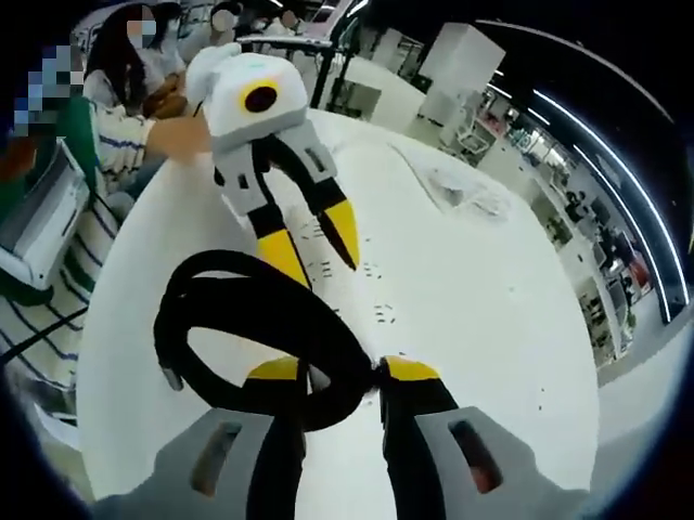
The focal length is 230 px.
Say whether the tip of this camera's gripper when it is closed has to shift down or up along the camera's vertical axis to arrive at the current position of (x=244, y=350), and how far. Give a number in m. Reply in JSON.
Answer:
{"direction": "down", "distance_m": 0.023}

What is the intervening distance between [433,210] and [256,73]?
361 millimetres

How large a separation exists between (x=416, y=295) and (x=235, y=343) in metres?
0.206

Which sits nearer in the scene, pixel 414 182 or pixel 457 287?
pixel 457 287

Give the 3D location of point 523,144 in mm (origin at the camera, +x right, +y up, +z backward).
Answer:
(3278, 2106, -2845)

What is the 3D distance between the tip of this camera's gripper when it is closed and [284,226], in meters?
0.104

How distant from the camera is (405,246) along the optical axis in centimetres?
30.8

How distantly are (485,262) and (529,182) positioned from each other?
248.3 centimetres

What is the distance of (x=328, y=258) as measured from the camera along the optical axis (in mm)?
254

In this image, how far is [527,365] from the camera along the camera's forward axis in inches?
10.24

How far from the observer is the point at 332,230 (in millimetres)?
179

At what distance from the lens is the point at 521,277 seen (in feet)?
1.268

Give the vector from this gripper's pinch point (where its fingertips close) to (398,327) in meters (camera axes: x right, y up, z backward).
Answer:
(0.047, -0.018, -0.106)

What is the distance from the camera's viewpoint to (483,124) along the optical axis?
235.7 cm

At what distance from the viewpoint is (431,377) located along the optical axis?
0.278ft

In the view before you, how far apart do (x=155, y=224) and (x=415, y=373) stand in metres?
0.292

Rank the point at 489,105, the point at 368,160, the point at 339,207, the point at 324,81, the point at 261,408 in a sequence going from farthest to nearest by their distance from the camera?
the point at 489,105 > the point at 324,81 > the point at 368,160 > the point at 339,207 > the point at 261,408

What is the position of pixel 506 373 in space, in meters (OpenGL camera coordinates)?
(0.236, -0.166, -0.241)

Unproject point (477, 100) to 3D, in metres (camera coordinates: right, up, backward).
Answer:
(2.075, 2.481, -2.472)

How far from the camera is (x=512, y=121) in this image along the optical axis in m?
3.279

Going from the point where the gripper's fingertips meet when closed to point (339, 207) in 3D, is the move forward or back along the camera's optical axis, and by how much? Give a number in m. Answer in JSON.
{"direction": "forward", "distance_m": 0.049}

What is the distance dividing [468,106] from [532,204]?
1.793m

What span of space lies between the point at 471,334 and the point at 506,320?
0.351 ft

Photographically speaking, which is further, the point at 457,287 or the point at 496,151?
the point at 496,151

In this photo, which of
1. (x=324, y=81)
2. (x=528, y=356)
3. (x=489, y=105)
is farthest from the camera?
(x=489, y=105)

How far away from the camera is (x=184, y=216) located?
0.222 meters

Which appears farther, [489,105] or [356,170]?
[489,105]
